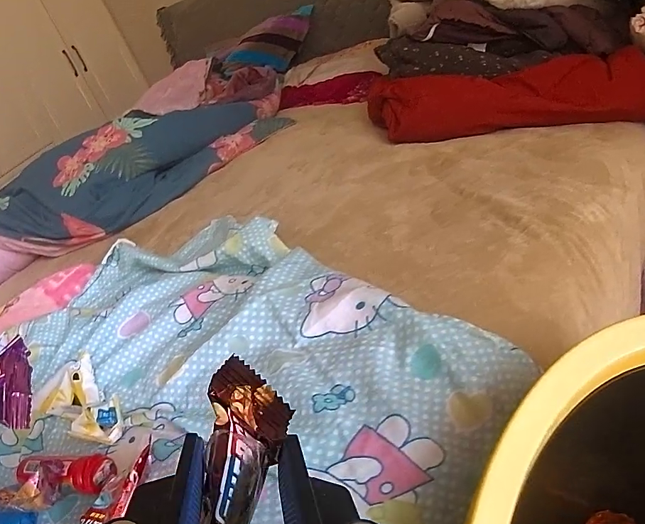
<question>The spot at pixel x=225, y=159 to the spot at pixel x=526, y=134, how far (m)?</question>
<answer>about 0.641 m</answer>
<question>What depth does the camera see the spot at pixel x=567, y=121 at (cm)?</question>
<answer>about 56.0 cm</answer>
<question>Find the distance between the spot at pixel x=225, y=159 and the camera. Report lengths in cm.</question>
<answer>about 95.6 cm</answer>
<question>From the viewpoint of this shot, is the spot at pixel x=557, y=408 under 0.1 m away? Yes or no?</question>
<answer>no</answer>
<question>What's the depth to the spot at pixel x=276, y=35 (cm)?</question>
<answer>about 143.0 cm</answer>
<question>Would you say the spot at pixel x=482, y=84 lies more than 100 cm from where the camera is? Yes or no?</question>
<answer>no</answer>
